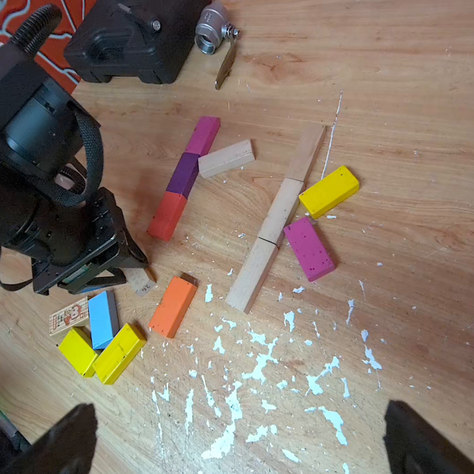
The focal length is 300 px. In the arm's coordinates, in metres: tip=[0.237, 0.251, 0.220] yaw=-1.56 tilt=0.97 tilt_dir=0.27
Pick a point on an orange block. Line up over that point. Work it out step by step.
Orange block: pixel (180, 292)
Where the gripper would land: (323, 413)
Error right in the image ≈ -0.146 m
Error up in the image ≈ 0.114 m
Image right, in the arm's axes = (cos(yaw), sin(yaw)) = (cos(-1.56), sin(-1.56)) = (0.011, -1.000)
Image up, in the arm's axes = (-sin(yaw), cos(yaw)) = (1.000, 0.011)
Move = error right × image right + error up × image up = -0.146 × (0.011, -1.000) + 0.114 × (1.000, 0.011) = (0.112, 0.147) m
New position = tip + move = (0.237, 0.251) + (0.112, 0.147) = (0.349, 0.398) m
Length of the move = √(0.112² + 0.147²) = 0.185 m
Already lined up (within 0.02 m)? 0.185 ≥ 0.02, so no
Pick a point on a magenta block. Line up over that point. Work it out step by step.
Magenta block: pixel (302, 237)
Where the gripper would land: (323, 413)
Error right in the image ≈ -0.002 m
Error up in the image ≈ 0.154 m
Image right, in the arm's axes = (cos(yaw), sin(yaw)) = (cos(-1.56), sin(-1.56)) = (0.011, -1.000)
Image up, in the arm's axes = (-sin(yaw), cos(yaw)) = (1.000, 0.011)
Move = error right × image right + error up × image up = -0.002 × (0.011, -1.000) + 0.154 × (1.000, 0.011) = (0.154, 0.004) m
New position = tip + move = (0.237, 0.251) + (0.154, 0.004) = (0.391, 0.255) m
Length of the move = √(0.154² + 0.004²) = 0.154 m
Already lined up (within 0.02 m)? 0.154 ≥ 0.02, so no
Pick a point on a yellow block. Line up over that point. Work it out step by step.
Yellow block: pixel (338, 185)
Where the gripper would land: (323, 413)
Error right in the image ≈ 0.041 m
Error up in the image ≈ 0.208 m
Image right, in the arm's axes = (cos(yaw), sin(yaw)) = (cos(-1.56), sin(-1.56)) = (0.011, -1.000)
Image up, in the arm's axes = (-sin(yaw), cos(yaw)) = (1.000, 0.011)
Move = error right × image right + error up × image up = 0.041 × (0.011, -1.000) + 0.208 × (1.000, 0.011) = (0.208, -0.039) m
New position = tip + move = (0.237, 0.251) + (0.208, -0.039) = (0.445, 0.212) m
Length of the move = √(0.208² + (-0.039)²) = 0.212 m
Already lined up (within 0.02 m)? 0.212 ≥ 0.02, so no
